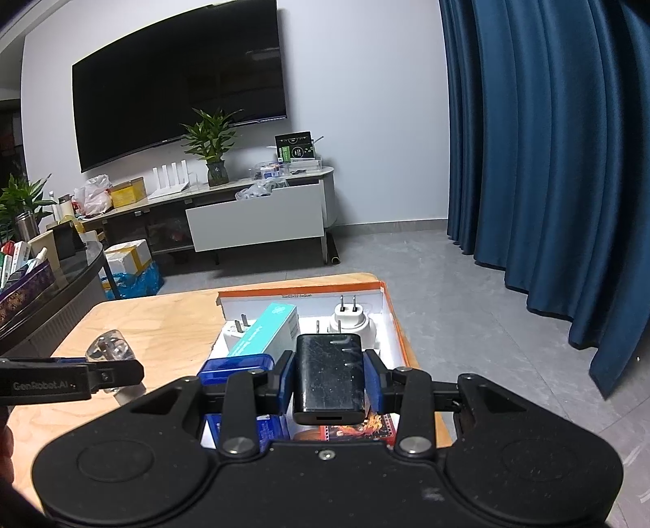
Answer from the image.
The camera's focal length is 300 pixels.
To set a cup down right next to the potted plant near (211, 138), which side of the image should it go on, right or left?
left

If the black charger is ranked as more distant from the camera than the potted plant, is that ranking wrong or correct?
wrong

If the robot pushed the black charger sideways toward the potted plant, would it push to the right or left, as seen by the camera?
left

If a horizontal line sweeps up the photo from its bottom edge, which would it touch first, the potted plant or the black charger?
the black charger

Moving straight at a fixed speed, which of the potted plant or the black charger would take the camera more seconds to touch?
the potted plant

